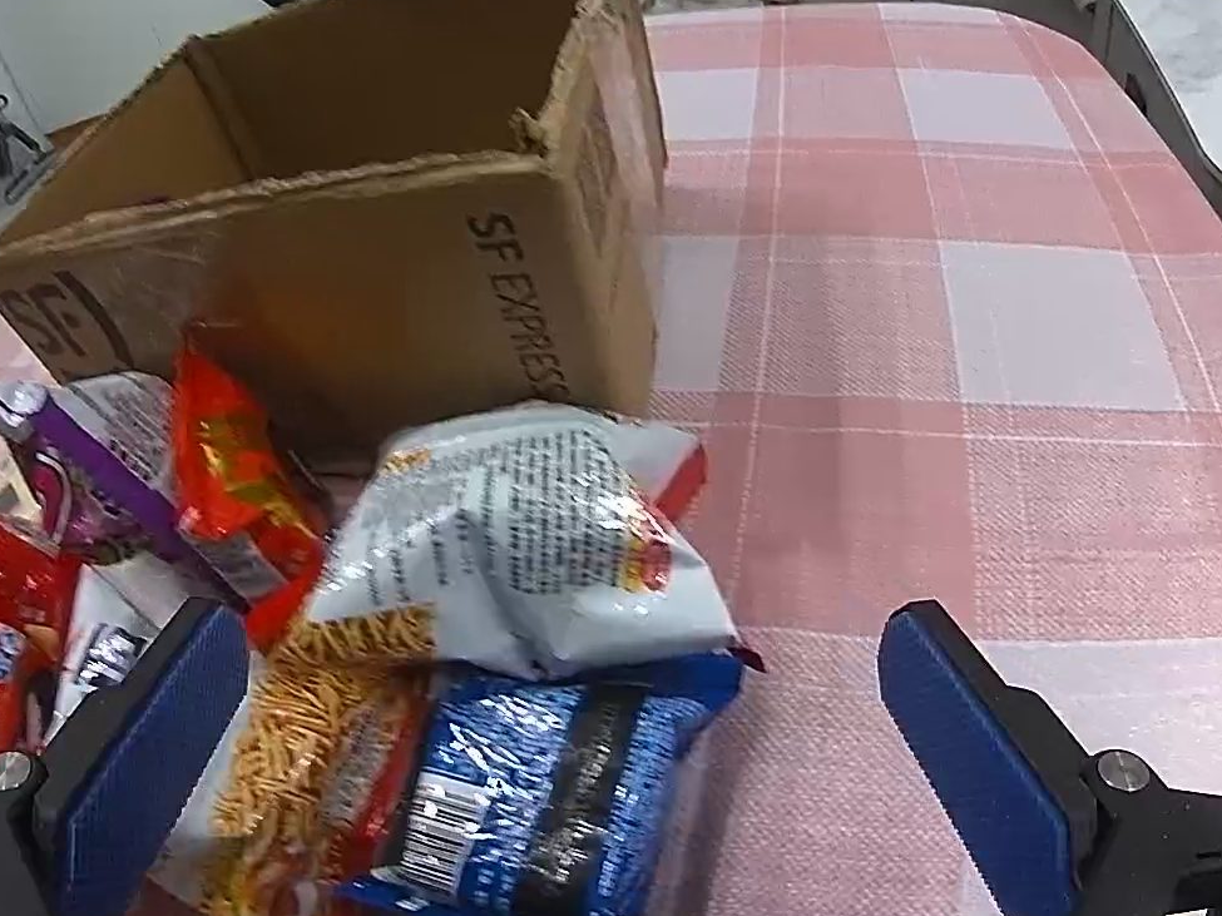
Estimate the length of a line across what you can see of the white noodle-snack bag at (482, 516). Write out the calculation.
Physical size ≈ 6.3 cm
Edges: (465, 417), (511, 676)
Size in the image = sqrt((511 - 465)^2 + (676 - 417)^2) = 263 px
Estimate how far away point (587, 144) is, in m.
0.177
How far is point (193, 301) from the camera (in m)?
0.202
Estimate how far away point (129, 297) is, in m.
0.206
